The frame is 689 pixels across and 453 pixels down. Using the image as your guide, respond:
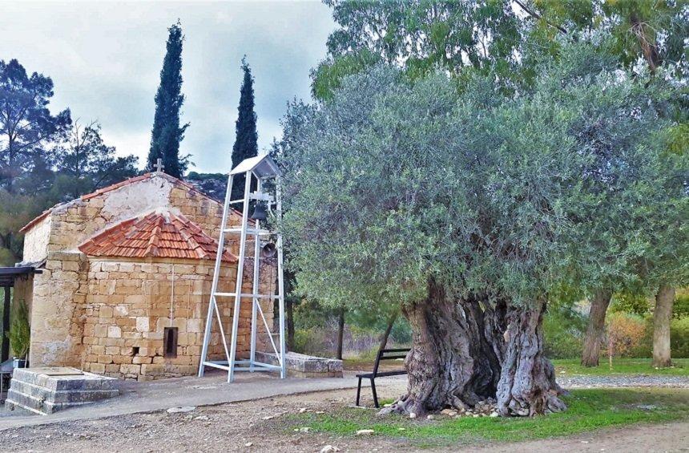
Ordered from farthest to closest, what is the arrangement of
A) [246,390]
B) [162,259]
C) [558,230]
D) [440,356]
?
[162,259] → [246,390] → [440,356] → [558,230]

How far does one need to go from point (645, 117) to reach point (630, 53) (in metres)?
8.62

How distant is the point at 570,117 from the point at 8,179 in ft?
99.0

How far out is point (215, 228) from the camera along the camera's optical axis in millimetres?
17297

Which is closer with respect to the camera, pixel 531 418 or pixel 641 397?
pixel 531 418

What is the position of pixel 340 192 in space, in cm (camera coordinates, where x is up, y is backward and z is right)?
(45, -830, -6)

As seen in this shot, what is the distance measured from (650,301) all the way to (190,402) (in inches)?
741

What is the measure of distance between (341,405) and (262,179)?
6.53 m

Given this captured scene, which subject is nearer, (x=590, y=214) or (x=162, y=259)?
(x=590, y=214)

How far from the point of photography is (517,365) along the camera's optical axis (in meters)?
8.96

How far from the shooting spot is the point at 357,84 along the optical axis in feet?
32.0

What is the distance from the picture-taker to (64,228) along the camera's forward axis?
15625mm

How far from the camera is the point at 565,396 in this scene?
9742mm

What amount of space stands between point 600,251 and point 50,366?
12.4 meters

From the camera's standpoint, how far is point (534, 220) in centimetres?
784

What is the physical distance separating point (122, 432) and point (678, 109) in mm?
15185

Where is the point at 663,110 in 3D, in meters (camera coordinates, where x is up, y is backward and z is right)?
(2.11, -11.44, 5.81)

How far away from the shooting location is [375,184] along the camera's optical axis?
27.3 ft

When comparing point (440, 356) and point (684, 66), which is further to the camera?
point (684, 66)

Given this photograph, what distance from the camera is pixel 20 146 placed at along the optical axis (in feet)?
108

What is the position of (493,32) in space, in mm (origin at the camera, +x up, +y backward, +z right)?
(5467, -17719, 4191)

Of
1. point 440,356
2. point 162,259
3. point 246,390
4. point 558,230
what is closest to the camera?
point 558,230

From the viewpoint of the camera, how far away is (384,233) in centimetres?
803
